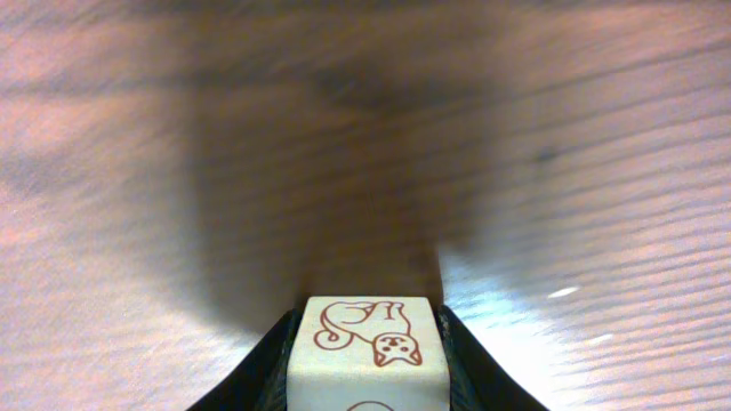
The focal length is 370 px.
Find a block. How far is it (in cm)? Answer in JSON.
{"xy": [367, 365], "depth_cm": 7.2}
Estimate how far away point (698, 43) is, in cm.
7.8
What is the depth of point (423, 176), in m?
0.087
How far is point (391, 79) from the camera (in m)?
0.082
